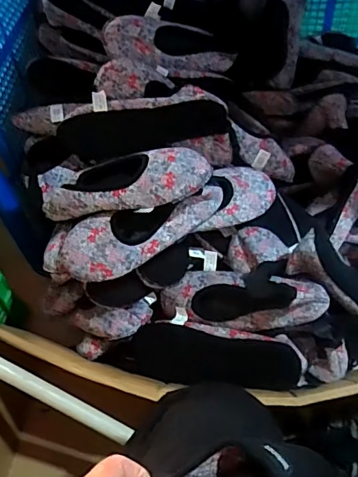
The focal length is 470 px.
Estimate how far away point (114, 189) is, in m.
0.658
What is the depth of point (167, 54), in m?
0.801
